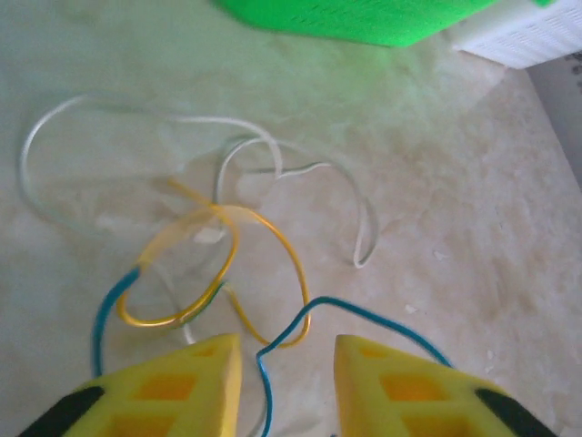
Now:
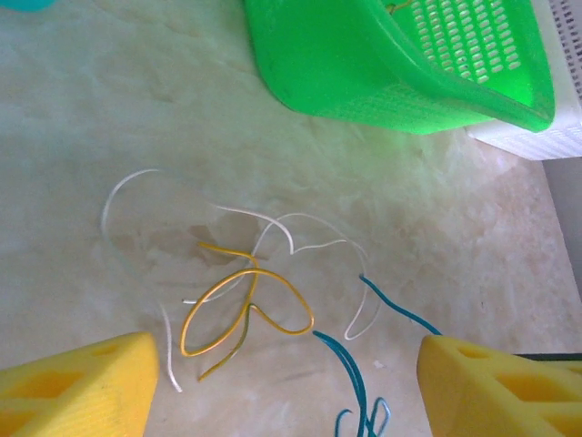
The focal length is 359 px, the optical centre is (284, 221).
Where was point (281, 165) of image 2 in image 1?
[252, 93]
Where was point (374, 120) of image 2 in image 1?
[352, 27]
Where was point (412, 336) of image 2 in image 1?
[440, 270]
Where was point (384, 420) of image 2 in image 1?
hidden
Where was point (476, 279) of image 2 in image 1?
[490, 199]
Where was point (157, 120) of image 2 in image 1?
[75, 48]
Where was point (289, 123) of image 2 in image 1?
[252, 43]
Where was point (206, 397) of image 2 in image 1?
hidden
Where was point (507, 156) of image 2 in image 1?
[494, 66]
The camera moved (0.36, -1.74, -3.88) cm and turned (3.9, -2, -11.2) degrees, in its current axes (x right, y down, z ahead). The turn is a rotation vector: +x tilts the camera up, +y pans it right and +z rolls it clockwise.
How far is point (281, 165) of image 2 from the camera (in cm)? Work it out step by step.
In image 1: (252, 93)
Lens distortion: small
Without the rotation = (252, 93) rotated by (-3.9, 2, 11.2) degrees = (288, 117)
Disparity in y = 117 - 165 = -48 px
Pixels from centre = 117 - 221 = -104 px
Depth = (focal length * move down - pixels from centre * move ahead) / disparity = (359 * (-1.74) - (-104) * (-3.88)) / (-48) = (-624.66 - 403.52) / (-48) = -1028.18 / (-48) = 21.4 cm
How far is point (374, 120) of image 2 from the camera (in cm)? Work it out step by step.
In image 1: (352, 27)
Lens distortion: small
Without the rotation = (352, 27) rotated by (-3.9, 2, 11.2) degrees = (396, 73)
Disparity in y = 73 - 120 = -47 px
Pixels from centre = 73 - 221 = -148 px
Depth = (focal length * move down - pixels from centre * move ahead) / disparity = (359 * (-1.74) - (-148) * (-3.88)) / (-47) = (-624.66 - 574.24) / (-47) = -1198.9 / (-47) = 25.5 cm
